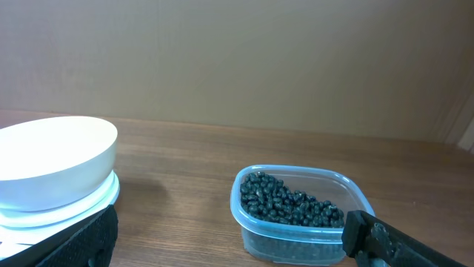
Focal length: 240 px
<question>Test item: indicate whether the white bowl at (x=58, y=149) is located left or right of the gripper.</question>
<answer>left</answer>
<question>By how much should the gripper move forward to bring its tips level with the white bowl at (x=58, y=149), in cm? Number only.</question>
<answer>25.4</answer>
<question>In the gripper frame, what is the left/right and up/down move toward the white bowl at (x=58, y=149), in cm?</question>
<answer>27.7 to the left; 10.6 down</answer>
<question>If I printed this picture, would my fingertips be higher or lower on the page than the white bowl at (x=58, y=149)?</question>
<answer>lower</answer>
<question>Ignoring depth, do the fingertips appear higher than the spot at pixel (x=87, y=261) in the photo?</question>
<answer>yes</answer>
